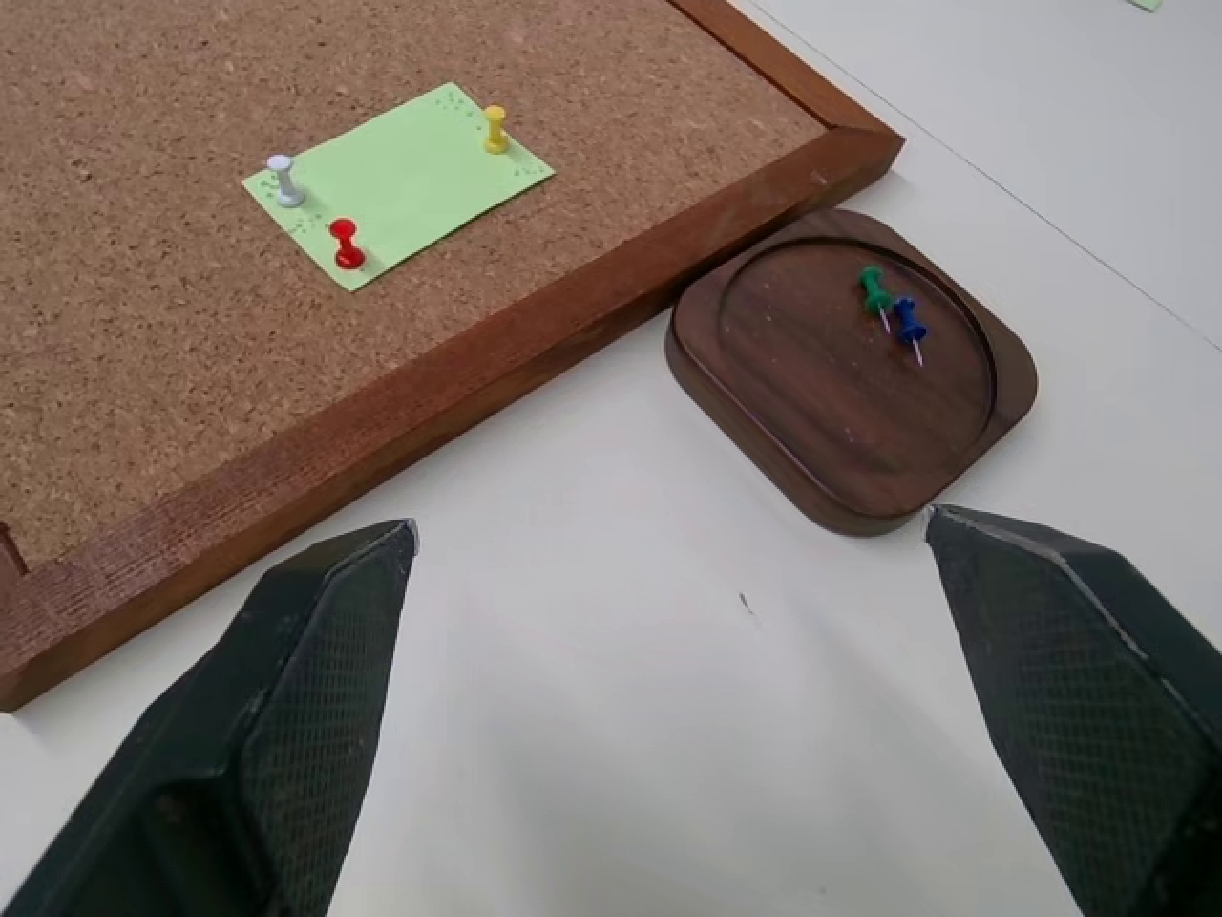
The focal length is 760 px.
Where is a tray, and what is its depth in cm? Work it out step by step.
Pixel: (766, 373)
Opposite edges: (744, 253), (959, 476)
Apparent size = sqrt((959 - 744)^2 + (476 - 253)^2) = 310 px
Actual size: about 8.7 cm
Distance from the camera = focal length * actual size / apparent size = 760 * 8.7 / 310 = 21.3 cm
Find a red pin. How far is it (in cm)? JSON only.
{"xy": [346, 243], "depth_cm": 19.7}
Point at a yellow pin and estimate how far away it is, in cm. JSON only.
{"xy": [495, 127], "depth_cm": 22.3}
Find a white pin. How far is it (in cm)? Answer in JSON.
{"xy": [285, 180], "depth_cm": 20.5}
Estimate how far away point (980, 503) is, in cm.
20.3
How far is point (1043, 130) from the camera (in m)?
0.28
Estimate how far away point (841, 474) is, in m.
0.19
